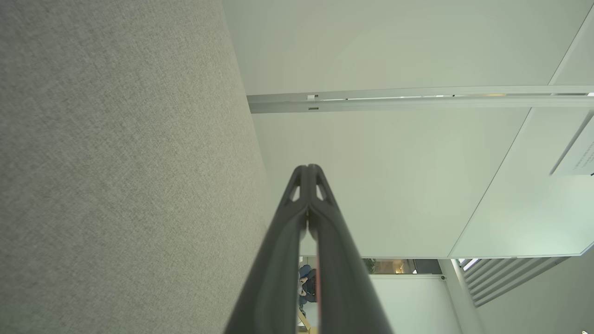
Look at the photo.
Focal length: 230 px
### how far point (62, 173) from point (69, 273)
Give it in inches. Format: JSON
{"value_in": 2.5}

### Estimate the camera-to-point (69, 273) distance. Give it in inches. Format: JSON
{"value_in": 5.1}

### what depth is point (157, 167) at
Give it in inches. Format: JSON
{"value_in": 7.7}

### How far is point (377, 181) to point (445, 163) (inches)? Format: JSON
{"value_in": 10.0}

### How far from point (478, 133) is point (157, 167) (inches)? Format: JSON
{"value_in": 35.3}

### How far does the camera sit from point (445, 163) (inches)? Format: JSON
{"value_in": 32.1}

